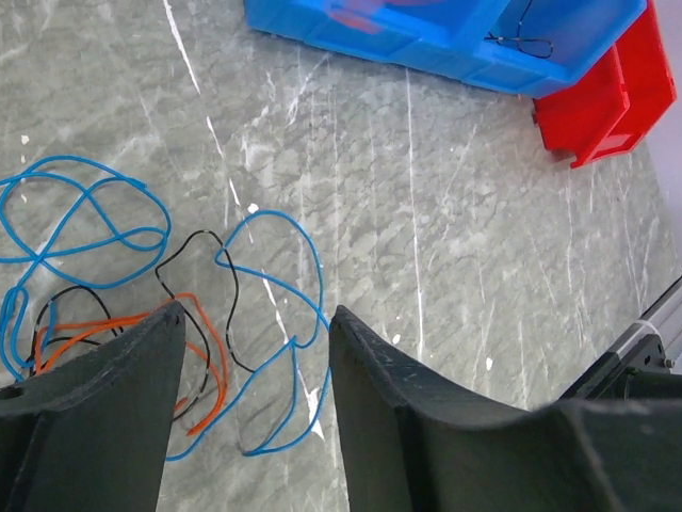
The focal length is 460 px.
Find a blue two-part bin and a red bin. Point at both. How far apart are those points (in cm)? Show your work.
Blue two-part bin: pixel (428, 36), depth ≈ 30.4 cm
Red bin: pixel (598, 116), depth ≈ 41.1 cm
Difference across the image ≈ 19.1 cm
Depth difference = 41.1 - 30.4 = 10.7 cm
Straight-line distance = sqrt(difference across the image^2 + depth difference^2) = sqrt(19.1^2 + 10.7^2) = 21.9 cm
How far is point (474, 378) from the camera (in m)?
0.371
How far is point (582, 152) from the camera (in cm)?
43.2
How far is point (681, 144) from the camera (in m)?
0.591
